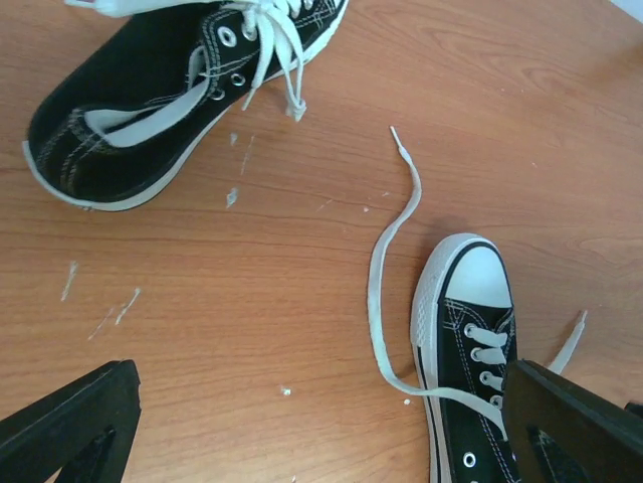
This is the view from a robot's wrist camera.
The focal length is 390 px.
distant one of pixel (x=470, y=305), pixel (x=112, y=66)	pixel (x=470, y=305)
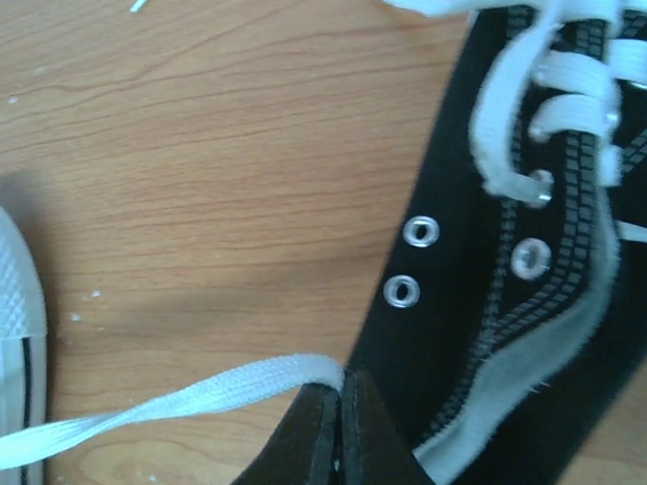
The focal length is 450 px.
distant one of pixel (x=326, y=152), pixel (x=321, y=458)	pixel (x=326, y=152)
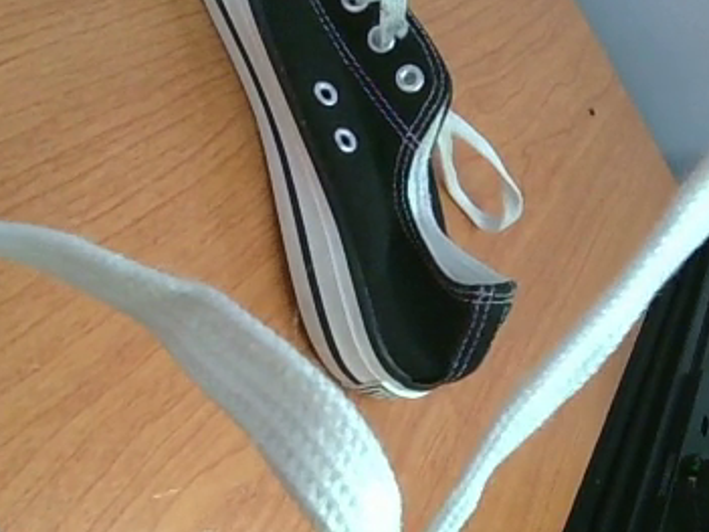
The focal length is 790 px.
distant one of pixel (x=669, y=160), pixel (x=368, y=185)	pixel (x=669, y=160)
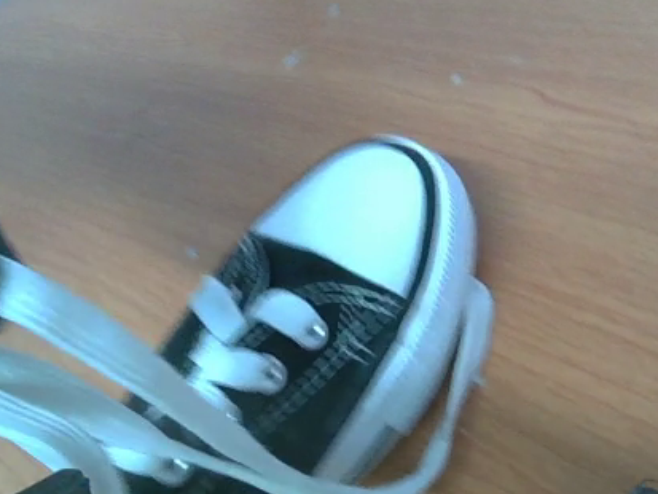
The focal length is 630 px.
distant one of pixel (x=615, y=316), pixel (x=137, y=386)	pixel (x=615, y=316)
